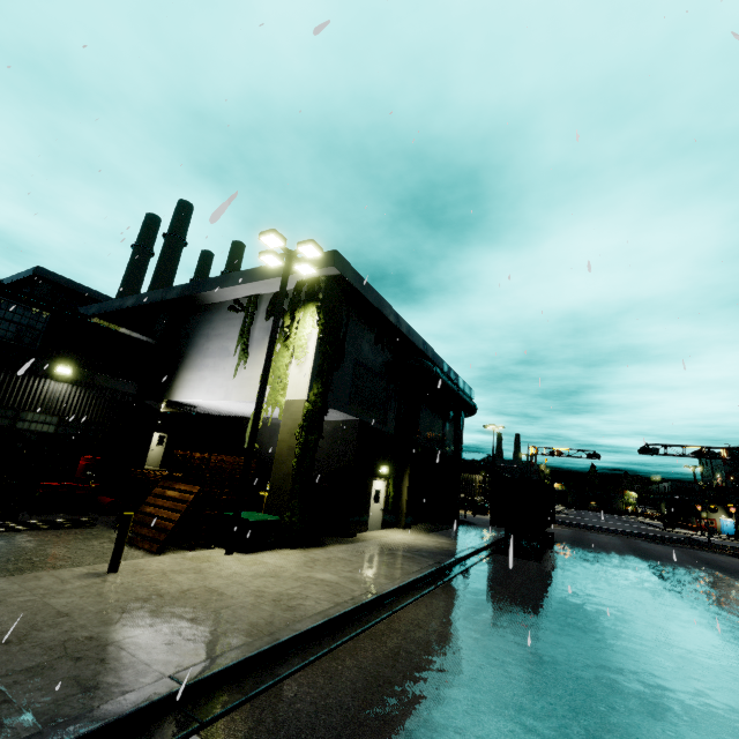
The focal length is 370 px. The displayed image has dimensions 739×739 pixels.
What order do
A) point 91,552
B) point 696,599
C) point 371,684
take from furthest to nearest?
1. point 696,599
2. point 91,552
3. point 371,684

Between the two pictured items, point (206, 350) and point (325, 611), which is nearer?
point (325, 611)

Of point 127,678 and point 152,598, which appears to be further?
point 152,598

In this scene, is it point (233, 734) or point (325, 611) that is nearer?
point (233, 734)

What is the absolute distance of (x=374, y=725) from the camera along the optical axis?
4.50 metres

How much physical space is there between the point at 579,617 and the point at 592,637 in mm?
1502

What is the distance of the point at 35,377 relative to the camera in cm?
1410

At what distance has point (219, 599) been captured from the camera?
280 inches

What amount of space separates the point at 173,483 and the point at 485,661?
994 centimetres

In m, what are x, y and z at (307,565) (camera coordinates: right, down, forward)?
(-1.74, 5.51, 10.41)

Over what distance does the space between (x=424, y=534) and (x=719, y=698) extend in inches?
545

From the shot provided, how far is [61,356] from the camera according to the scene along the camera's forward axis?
48.7 feet

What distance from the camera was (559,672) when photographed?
6.47m

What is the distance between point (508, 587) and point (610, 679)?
18.4ft

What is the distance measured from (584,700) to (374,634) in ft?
11.5

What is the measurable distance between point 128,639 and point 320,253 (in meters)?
10.9

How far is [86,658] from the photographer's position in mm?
4668

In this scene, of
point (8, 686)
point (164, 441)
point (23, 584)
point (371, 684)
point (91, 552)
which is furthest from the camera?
point (164, 441)

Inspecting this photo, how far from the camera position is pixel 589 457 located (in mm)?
45281

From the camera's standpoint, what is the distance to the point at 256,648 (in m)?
5.41

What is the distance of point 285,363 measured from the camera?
47.9ft

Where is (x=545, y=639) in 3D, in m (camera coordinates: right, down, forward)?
(3.77, 5.77, 7.91)

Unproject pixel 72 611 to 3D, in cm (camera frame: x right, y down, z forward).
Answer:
(-474, 386, 589)
